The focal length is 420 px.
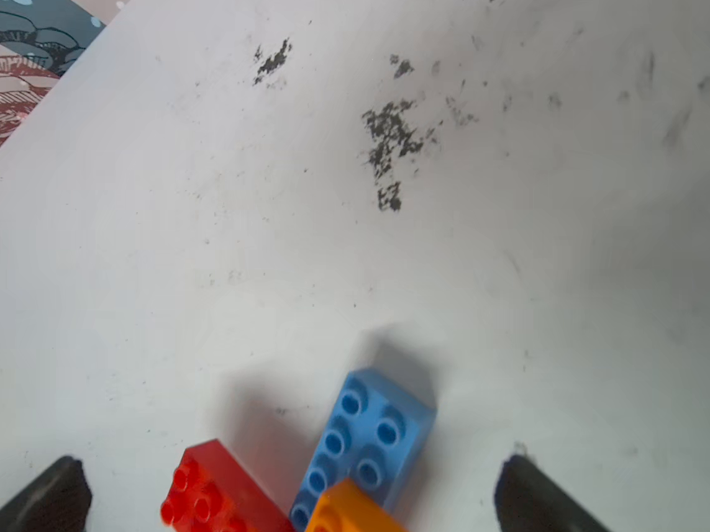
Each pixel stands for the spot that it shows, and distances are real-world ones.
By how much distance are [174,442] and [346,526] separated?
142 millimetres

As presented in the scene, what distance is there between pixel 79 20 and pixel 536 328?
0.434m

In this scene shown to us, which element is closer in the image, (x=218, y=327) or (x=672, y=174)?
(x=672, y=174)

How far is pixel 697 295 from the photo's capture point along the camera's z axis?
0.141 m

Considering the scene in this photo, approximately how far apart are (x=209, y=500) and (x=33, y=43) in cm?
42.1

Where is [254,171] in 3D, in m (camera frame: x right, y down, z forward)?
(-0.057, -0.050, 0.227)

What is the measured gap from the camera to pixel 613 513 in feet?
0.480

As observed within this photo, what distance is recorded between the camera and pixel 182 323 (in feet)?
0.799

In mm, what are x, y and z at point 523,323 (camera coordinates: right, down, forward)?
(58, 19, 161)

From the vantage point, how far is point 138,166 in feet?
0.921

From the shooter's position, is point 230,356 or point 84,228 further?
point 84,228

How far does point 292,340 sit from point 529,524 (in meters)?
0.131

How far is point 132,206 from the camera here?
0.279 m

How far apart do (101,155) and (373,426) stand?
0.291 meters

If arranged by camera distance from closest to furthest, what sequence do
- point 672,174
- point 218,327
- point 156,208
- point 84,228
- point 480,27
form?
point 672,174, point 480,27, point 218,327, point 156,208, point 84,228

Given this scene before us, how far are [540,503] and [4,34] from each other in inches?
19.61

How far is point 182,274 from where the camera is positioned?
0.247m

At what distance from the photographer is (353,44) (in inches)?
8.02

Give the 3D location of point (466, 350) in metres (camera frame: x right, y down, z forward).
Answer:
(0.041, 0.029, 0.169)

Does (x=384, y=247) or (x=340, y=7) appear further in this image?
(x=340, y=7)

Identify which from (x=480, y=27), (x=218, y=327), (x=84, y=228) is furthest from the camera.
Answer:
(x=84, y=228)

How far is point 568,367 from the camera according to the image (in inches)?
6.07

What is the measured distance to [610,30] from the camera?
0.156 m
